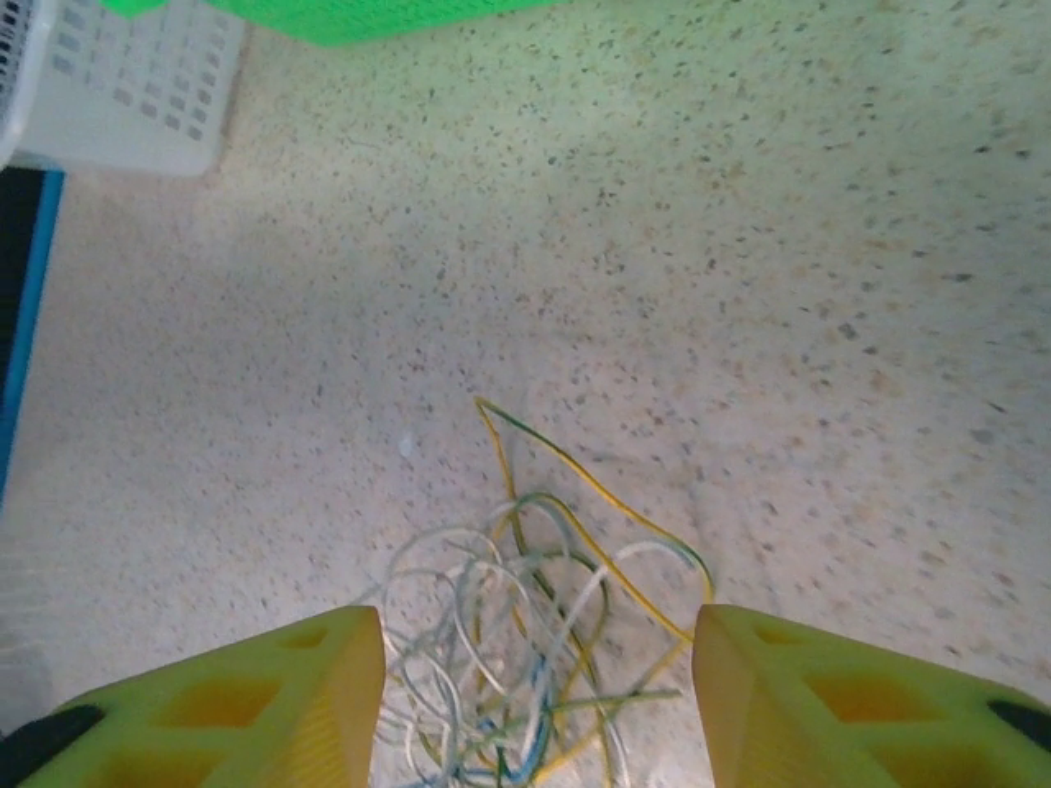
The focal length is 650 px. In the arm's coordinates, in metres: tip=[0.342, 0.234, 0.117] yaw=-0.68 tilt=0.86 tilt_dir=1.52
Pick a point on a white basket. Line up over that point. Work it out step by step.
White basket: at (104, 89)
Where the gripper would land: (750, 584)
Gap right in the picture ≈ -0.262 m
Gap up in the picture ≈ 0.224 m
Picture right, in the arm's axes = (cos(yaw), sin(yaw)) = (cos(-0.68), sin(-0.68)) = (0.778, -0.629)
Picture up, in the arm's axes = (-sin(yaw), cos(yaw)) = (0.629, 0.778)
Move = gap right × picture right + gap up × picture up = -0.262 × (0.778, -0.629) + 0.224 × (0.629, 0.778) = (-0.063, 0.339) m
Target = tip + move = (0.342, 0.234) + (-0.063, 0.339) = (0.279, 0.573) m
Length of the move = √((-0.063)² + 0.339²) = 0.345 m
Lined up before moving (within 0.02 m)? 0.345 ≥ 0.02, so no
